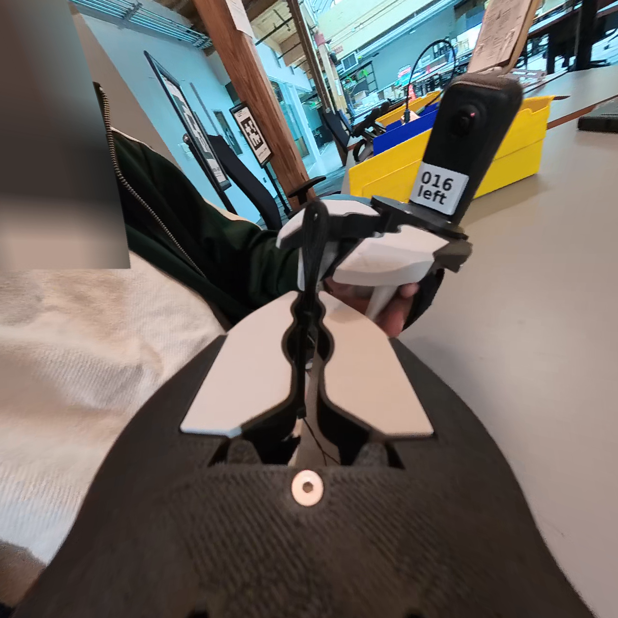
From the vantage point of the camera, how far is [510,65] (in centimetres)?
80.4

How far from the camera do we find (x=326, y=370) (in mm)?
82

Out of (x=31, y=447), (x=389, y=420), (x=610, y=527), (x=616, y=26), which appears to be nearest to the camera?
(x=389, y=420)

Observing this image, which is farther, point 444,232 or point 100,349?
point 100,349

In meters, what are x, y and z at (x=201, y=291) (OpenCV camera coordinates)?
(-0.123, -0.021, 0.298)

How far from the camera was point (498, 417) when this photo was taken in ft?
0.596

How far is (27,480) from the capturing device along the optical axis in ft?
0.465

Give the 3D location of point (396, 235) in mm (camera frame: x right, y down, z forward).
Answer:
(46, -38, 135)

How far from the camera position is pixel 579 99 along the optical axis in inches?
23.37

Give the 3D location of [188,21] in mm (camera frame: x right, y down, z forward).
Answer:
(-1960, -4693, 4227)

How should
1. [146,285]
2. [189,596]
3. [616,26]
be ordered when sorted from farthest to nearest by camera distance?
1. [616,26]
2. [146,285]
3. [189,596]

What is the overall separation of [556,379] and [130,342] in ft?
1.077

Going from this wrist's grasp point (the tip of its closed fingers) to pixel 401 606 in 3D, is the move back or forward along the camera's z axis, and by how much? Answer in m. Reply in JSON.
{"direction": "back", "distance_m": 0.108}

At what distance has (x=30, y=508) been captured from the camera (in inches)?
5.52

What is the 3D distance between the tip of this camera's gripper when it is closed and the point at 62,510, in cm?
18.9

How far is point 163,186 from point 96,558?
357 millimetres

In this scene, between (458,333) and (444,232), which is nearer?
(444,232)

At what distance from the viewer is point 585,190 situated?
0.337m

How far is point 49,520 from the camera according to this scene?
0.146 m

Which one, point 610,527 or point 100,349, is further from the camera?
point 100,349

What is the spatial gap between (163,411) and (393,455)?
59mm

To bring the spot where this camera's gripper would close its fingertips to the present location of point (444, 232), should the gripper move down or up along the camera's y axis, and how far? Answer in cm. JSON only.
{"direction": "up", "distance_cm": 4.3}

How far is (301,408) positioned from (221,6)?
2014mm

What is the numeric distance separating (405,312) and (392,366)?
0.099 m

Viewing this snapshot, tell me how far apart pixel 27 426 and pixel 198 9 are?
2.091m

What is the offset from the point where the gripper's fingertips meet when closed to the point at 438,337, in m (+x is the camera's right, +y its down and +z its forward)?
(0.128, 0.035, 0.111)

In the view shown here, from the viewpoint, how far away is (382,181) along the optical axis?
42.6cm
